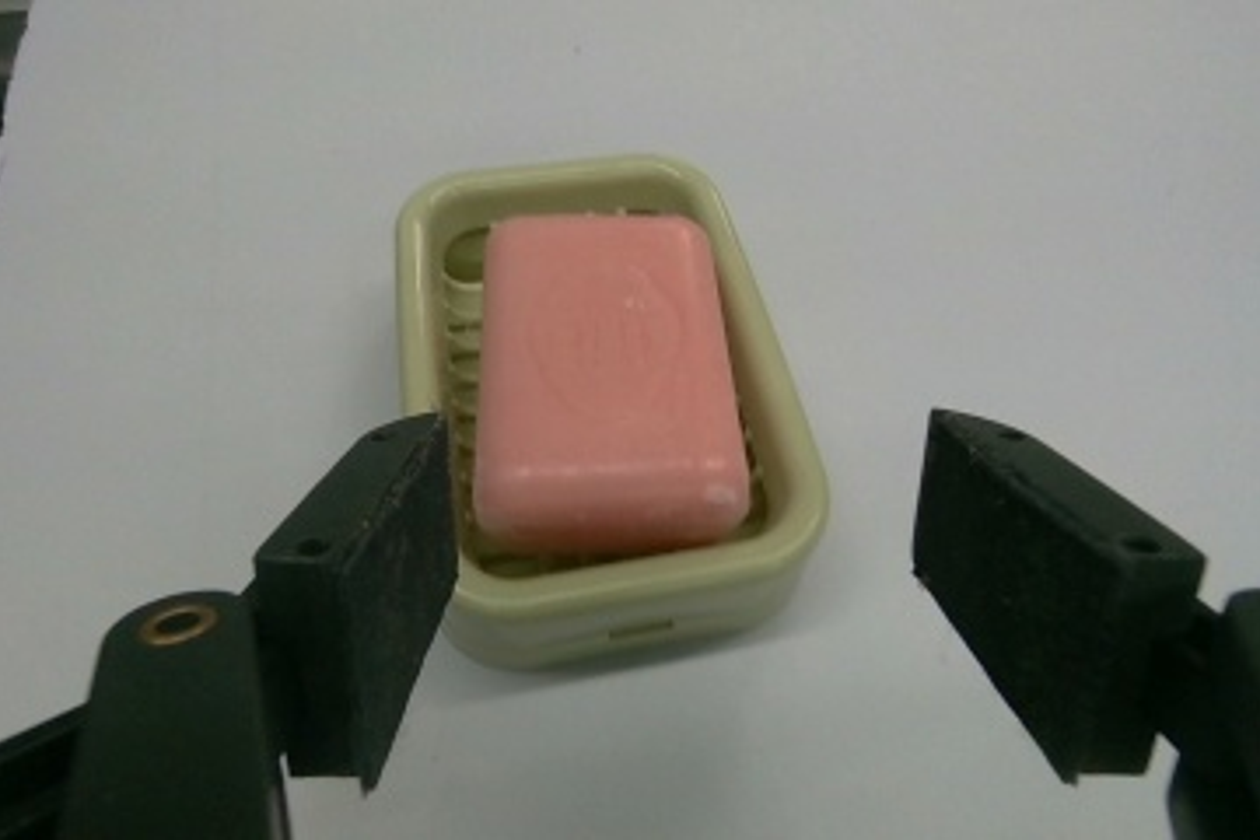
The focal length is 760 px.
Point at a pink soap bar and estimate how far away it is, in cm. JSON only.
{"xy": [610, 463], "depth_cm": 14.3}
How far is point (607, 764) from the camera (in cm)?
15.8
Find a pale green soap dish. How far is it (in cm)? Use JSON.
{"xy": [544, 607], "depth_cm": 14.4}
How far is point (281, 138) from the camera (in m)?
0.251
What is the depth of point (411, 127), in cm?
25.6
